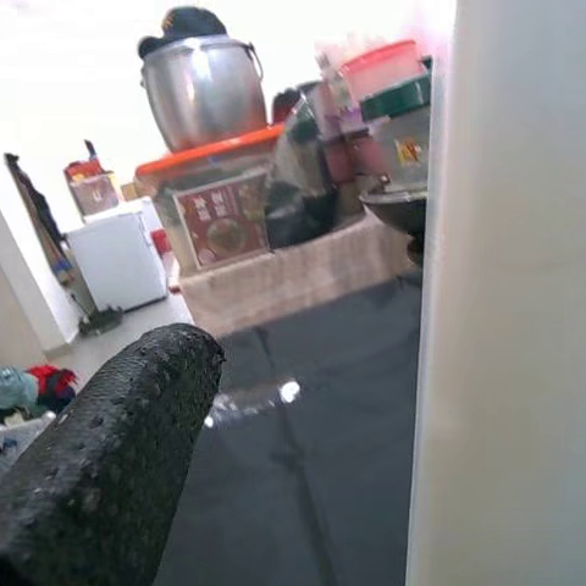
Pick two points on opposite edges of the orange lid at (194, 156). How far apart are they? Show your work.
Real size: about 35.6 cm
Opposite edges: (137, 177), (283, 125)
Size in pixels = sqrt((283 - 137)^2 + (177 - 125)^2) = 155 px
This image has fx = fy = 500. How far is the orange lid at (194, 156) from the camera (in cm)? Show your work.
Depth = focal length * real size / size in pixels = 500 * 35.6 / 155 = 114.8 cm
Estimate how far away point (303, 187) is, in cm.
121.2
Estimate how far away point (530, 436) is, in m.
0.07
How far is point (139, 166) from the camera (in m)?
1.12
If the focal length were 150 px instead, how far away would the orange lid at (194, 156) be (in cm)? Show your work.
Depth = focal length * real size / size in pixels = 150 * 35.6 / 155 = 34.5 cm
